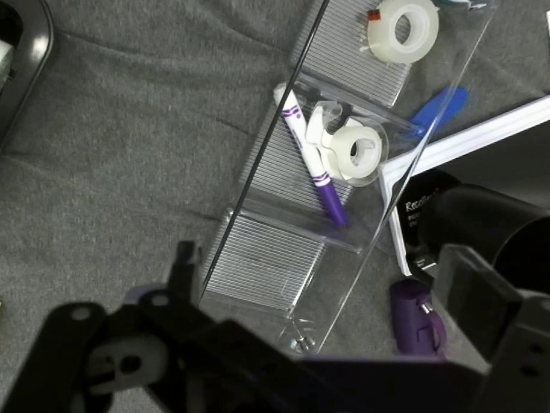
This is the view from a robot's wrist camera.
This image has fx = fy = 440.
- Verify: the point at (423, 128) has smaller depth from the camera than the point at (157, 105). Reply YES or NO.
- NO
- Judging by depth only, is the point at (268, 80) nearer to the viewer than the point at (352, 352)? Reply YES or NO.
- YES
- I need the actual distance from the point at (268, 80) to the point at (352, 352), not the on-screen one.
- 0.316 m
